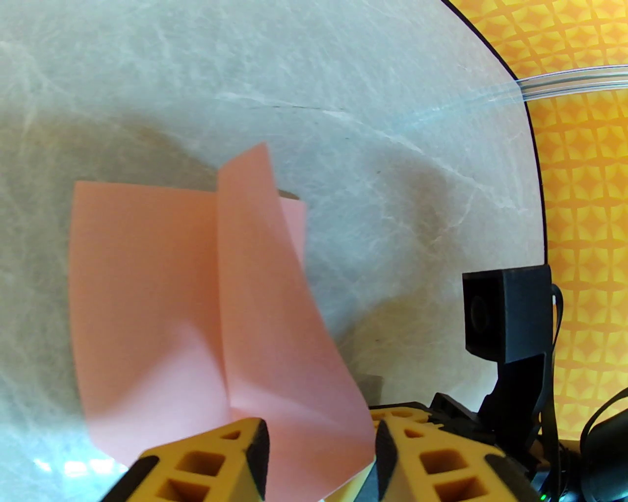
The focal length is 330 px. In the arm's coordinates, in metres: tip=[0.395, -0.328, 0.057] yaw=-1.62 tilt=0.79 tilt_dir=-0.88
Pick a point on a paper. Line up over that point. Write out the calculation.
Paper: pixel (170, 328)
Where the gripper would land: (236, 381)
Offset right in the image ≈ -0.023 m
Offset up in the image ≈ 0.022 m
Image right, in the arm's axes = (cos(yaw), sin(yaw)) = (cos(-1.62), sin(-1.62)) = (-0.049, -0.999)
Image up, in the arm's axes = (-sin(yaw), cos(yaw)) = (0.999, -0.049)
Move = offset right · image right + offset up · image up = -0.023 · (-0.049, -0.999) + 0.022 · (0.999, -0.049) = (0.023, 0.022) m
Target = tip + move = (0.395, -0.328) + (0.023, 0.022) = (0.418, -0.306) m
Distance to move = √(0.023² + 0.022²) = 0.032 m
Lined up before the move (within 0.02 m)? 0.032 ≥ 0.02, so no
